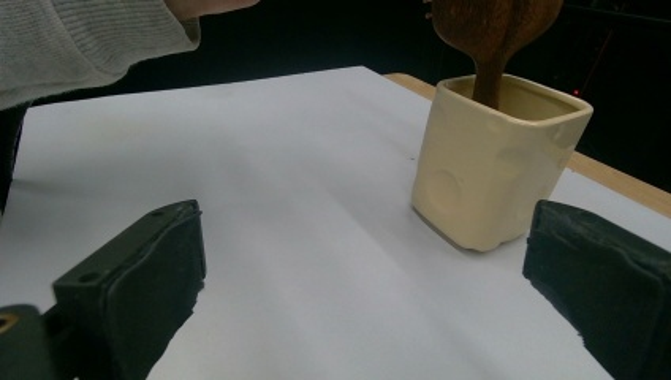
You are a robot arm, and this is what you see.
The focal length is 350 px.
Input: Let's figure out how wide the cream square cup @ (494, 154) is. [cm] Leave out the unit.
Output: 9.5
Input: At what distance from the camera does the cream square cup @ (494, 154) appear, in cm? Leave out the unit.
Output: 21.0
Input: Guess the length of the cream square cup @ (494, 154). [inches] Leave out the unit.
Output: 5.3
